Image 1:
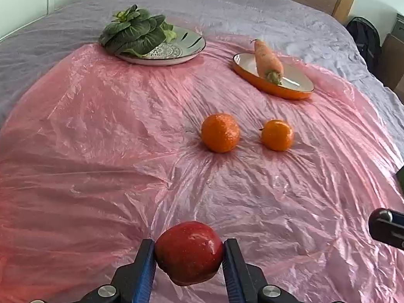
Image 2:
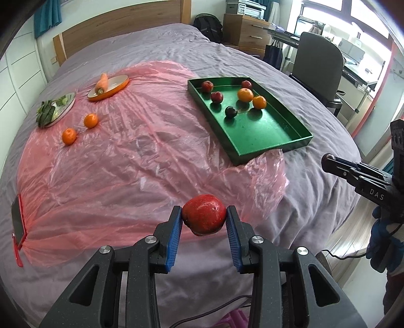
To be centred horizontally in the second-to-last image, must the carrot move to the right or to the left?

left

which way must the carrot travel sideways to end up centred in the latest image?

right

